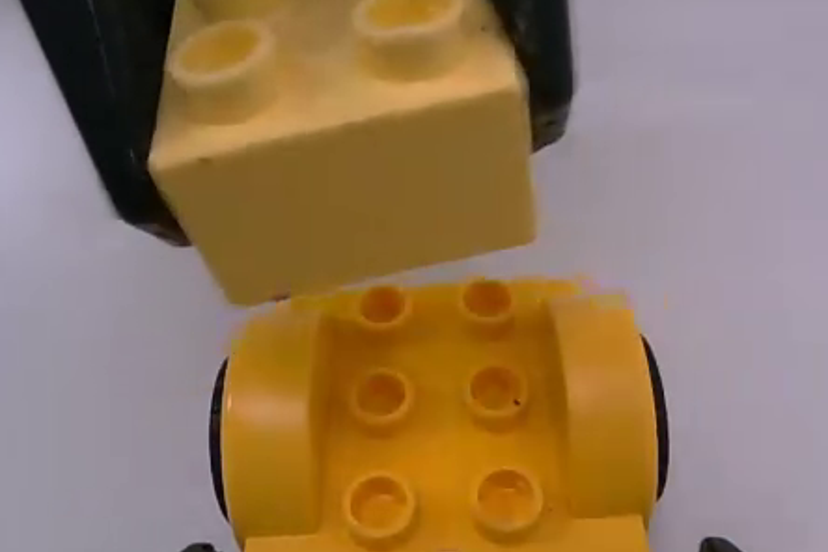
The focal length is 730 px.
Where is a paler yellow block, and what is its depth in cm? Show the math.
Location: (340, 140)
Edges: (153, 143), (513, 61)
Size in the image = sqrt((513 - 153)**2 + (143 - 61)**2) = 369 px
True size ~ 3.3 cm
Depth = focal length * true size / size in the image = 730 * 3.3 / 369 = 6.5 cm
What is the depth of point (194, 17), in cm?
7.6
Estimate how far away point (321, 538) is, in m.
0.093
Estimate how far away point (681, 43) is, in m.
0.196
